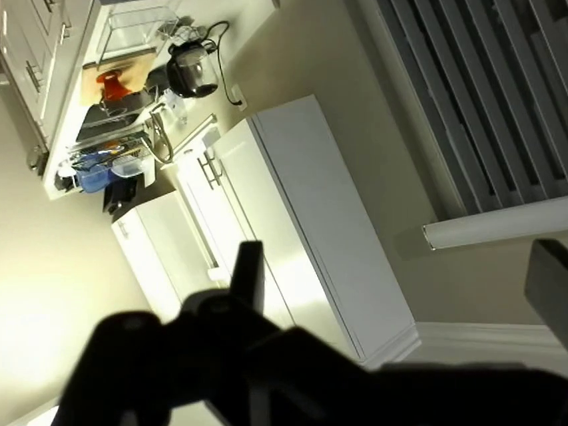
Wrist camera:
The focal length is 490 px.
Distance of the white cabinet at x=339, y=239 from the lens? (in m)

1.905 m

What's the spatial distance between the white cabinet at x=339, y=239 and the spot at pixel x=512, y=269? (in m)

0.648 m

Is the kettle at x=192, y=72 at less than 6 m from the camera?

Yes

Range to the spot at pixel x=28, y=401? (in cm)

365.2 cm

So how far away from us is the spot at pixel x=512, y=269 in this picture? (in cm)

149.6 cm

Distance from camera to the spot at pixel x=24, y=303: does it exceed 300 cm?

Yes

